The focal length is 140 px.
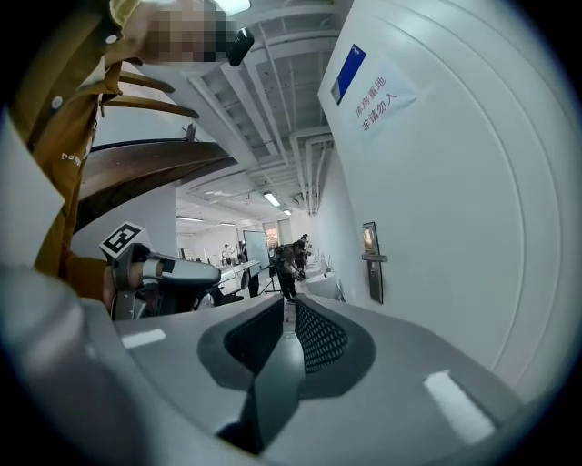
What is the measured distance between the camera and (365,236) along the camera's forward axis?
0.54m

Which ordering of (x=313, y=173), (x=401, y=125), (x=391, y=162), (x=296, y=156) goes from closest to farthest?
(x=401, y=125) < (x=391, y=162) < (x=296, y=156) < (x=313, y=173)

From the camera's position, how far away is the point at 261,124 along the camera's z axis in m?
1.10

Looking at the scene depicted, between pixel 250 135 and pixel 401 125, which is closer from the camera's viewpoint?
pixel 401 125

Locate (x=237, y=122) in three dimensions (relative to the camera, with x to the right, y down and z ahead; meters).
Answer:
(-0.598, -1.173, 1.226)

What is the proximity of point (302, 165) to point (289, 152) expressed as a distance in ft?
0.92

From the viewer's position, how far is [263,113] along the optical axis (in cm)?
105.6

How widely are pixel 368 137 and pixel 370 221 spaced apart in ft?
1.04

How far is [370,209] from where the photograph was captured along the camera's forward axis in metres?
0.49

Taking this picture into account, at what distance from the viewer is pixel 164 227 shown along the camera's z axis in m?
1.59

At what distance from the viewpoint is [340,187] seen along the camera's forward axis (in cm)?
167.8

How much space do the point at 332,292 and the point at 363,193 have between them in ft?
8.63

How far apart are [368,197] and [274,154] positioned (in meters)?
1.45

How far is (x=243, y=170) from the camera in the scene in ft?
6.11

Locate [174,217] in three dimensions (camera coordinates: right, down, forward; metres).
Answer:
(-1.875, -0.195, 1.785)

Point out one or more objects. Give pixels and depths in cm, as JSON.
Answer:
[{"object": "lock plate", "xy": [372, 259], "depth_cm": 49.5}]

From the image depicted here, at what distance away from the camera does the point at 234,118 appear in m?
1.17
